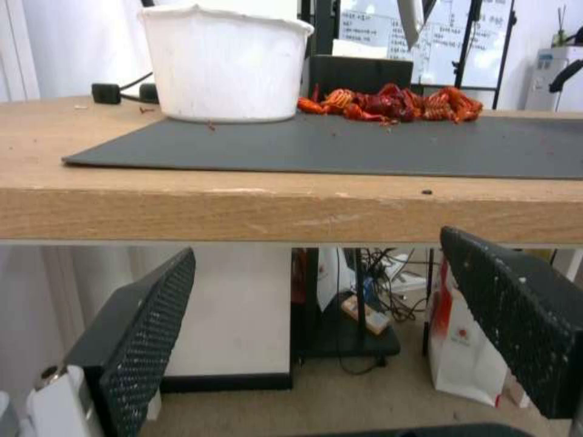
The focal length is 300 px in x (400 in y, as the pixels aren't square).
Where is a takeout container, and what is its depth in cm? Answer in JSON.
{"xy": [228, 65], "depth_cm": 32.2}
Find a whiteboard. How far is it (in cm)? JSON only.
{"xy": [369, 22], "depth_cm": 227.1}
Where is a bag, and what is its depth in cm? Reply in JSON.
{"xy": [468, 369], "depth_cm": 101.1}
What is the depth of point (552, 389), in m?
0.07
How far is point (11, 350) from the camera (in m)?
0.64
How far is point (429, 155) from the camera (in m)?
0.24
